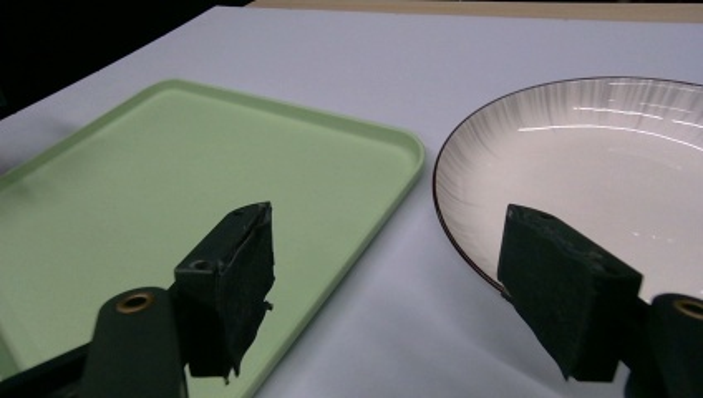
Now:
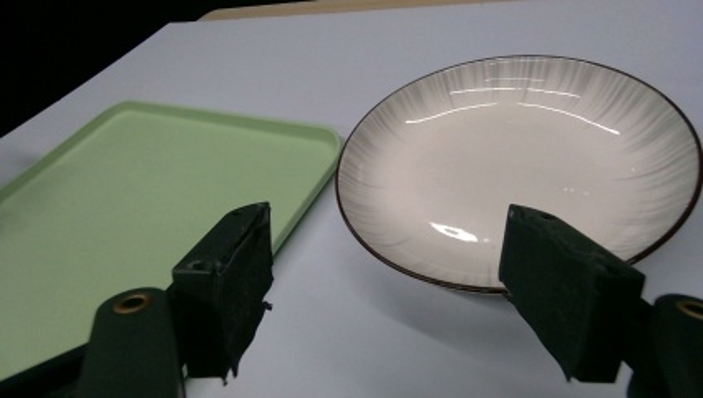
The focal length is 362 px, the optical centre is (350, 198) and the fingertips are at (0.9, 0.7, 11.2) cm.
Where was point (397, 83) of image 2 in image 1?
[490, 94]
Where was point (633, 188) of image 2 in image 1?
out of view
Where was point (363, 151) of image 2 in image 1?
[455, 161]
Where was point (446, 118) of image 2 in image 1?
[543, 137]
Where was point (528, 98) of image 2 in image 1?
[643, 125]
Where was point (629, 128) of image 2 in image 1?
out of view
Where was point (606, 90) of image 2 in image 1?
out of view
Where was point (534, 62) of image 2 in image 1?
[657, 86]
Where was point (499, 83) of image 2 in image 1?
[609, 105]
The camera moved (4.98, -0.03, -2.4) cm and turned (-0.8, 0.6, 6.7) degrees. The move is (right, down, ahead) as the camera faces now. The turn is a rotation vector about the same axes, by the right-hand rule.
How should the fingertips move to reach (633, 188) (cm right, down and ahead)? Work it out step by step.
Same point in image 1: out of view, so can't triangulate
Depth by eye ≈ 18.4 cm
Right of the camera = (x − centre x) × depth / focal length = (633 − 350) × 18.4 / 362 = 14.4 cm
Down from the camera = (y − centre y) × depth / focal length = (188 − 198) × 18.4 / 362 = -0.5 cm
From the fingertips = (right, down, depth) − fingertips = (14.4, -0.5, 18.4) − (0.9, 0.7, 11.2) = (13.5, -1.2, 7.2) cm
Is that point where the fingertips would close? no
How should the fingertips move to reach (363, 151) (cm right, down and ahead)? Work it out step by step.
Same point in image 1: (455, 161)
Lens distortion: small
With the camera's turn undone = (455, 161) rotated by (0.8, -0.6, -6.7) degrees = (446, 144)
Parallax in x = 446 − 363 = 83 px
Pixels from centre = 446 − 350 = 96 px
Depth = (focal length × move right − pixels from centre × move ahead) / parallax = (362 × 4.98 − 96 × (-2.4)) / 83 = (1802.76 − (-230.4)) / 83 = 2033.16 / 83 = 24.5 cm
Right of the camera = (x − centre x) × depth / focal length = (363 − 350) × 24.5 / 362 = 0.9 cm
Down from the camera = (y − centre y) × depth / focal length = (151 − 198) × 24.5 / 362 = -3.2 cm
From the fingertips = (right, down, depth) − fingertips = (0.9, -3.2, 24.5) − (0.9, 0.7, 11.2) = (0.0, -3.9, 13.3) cm
Is that point where the fingertips would close? no
